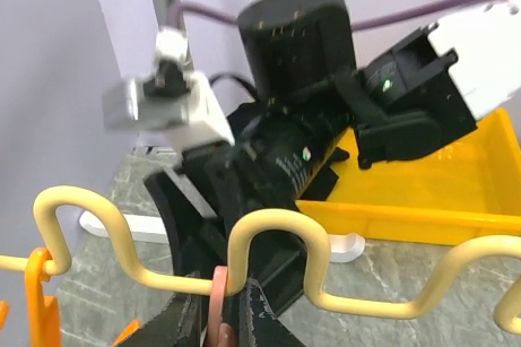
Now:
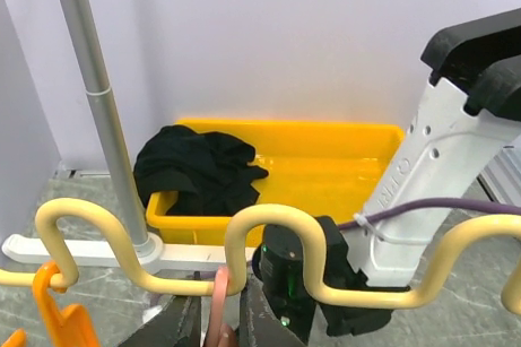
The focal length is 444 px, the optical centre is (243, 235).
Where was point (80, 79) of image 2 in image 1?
hidden
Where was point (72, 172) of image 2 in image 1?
[149, 148]
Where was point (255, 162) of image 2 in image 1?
[337, 143]
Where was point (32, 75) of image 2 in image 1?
[114, 50]
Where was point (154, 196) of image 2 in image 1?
hidden
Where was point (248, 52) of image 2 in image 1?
hidden
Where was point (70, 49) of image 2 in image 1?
[152, 23]
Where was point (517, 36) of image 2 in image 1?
moved
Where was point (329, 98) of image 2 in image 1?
hidden
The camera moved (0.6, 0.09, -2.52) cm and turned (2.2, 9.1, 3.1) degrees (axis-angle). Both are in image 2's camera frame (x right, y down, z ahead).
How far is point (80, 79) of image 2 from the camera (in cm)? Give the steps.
Same point in image 1: hidden, so can't triangulate
Depth by eye ≈ 68.1 cm
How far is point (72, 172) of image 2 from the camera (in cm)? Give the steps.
Same point in image 1: (149, 148)
Lens distortion: small
Without the rotation = (149, 148) rotated by (-2.2, -9.1, -3.1) degrees = (69, 169)
Disparity in x = 69 − 72 = -3 px, too small to triangulate
Depth by eye ≈ 77.5 cm
